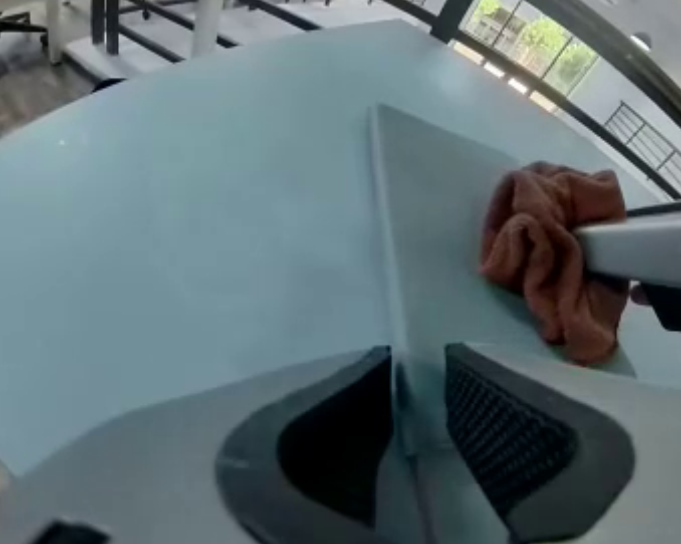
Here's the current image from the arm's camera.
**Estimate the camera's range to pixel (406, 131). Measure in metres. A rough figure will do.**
0.20

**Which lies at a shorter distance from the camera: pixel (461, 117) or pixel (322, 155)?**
pixel (322, 155)

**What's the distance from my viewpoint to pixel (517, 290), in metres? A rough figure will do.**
0.14

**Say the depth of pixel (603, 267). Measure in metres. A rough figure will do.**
0.11

